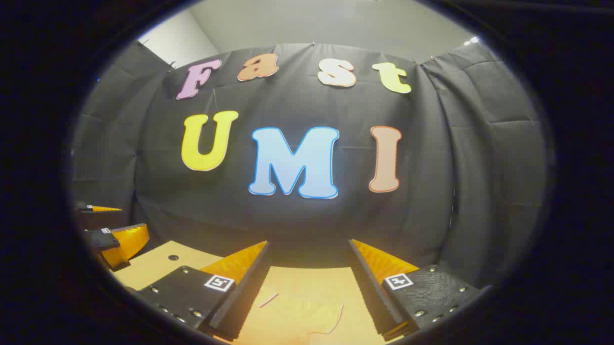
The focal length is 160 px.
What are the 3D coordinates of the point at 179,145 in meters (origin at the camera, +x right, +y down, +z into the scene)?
(-0.640, -0.156, 0.600)

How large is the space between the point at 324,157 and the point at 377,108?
0.374 meters

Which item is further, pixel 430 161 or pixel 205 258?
pixel 430 161

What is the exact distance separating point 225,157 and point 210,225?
37.0cm

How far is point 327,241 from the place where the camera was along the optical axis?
0.606 meters

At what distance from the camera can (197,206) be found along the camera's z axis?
0.606 m

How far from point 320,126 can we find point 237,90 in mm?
474

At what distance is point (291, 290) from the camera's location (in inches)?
16.26

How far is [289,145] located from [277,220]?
0.342 metres

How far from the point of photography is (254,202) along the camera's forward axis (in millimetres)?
620

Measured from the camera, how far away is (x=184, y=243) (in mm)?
561

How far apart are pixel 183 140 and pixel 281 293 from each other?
34.13 inches

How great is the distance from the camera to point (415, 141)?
62.6cm

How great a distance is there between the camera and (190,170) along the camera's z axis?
0.607 metres

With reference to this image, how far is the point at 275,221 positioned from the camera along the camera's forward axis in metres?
0.602

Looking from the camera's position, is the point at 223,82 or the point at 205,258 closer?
the point at 205,258

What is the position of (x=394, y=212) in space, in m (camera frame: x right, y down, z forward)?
(0.392, 0.203, 0.616)

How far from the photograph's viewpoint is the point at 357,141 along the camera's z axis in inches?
24.94

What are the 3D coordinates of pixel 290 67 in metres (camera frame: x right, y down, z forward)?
(-0.088, -0.623, 0.663)

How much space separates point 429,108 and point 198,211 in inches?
52.47
